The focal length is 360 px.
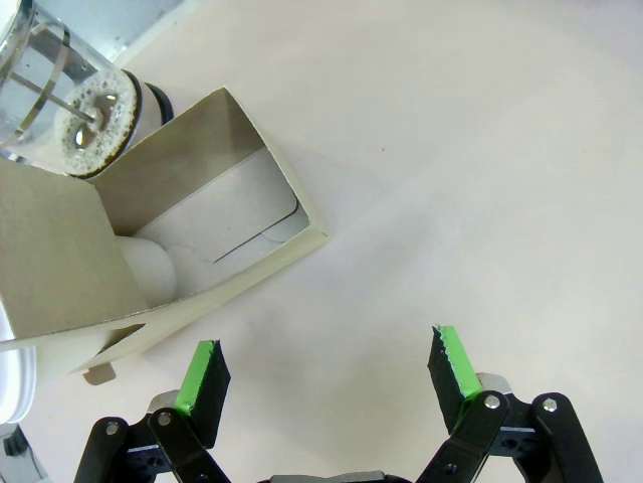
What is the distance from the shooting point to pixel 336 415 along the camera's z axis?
235 millimetres

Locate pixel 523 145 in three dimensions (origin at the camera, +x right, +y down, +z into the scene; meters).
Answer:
(0.148, -0.074, 0.230)

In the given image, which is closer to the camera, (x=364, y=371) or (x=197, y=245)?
(x=364, y=371)

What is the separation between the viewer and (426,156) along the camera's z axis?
24.0 centimetres

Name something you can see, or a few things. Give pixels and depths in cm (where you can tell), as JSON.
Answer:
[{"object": "glass jar", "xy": [49, 70]}, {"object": "carrier", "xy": [60, 263], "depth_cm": 12.2}]

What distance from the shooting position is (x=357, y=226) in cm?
24.3

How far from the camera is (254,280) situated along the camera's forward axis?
0.23 metres

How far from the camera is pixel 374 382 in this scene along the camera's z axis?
9.18 inches

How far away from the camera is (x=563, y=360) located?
0.703 feet

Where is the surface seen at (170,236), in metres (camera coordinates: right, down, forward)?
(-0.115, -0.008, 0.261)

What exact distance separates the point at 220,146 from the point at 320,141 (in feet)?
0.24

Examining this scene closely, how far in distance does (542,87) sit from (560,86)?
0.02 meters

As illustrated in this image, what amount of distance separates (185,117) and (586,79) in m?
0.31

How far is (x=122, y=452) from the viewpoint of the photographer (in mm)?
81

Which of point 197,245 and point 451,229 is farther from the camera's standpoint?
point 197,245

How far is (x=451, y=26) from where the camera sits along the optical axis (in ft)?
0.80

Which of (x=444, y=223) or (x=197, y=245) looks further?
(x=197, y=245)

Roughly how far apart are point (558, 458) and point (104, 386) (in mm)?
324
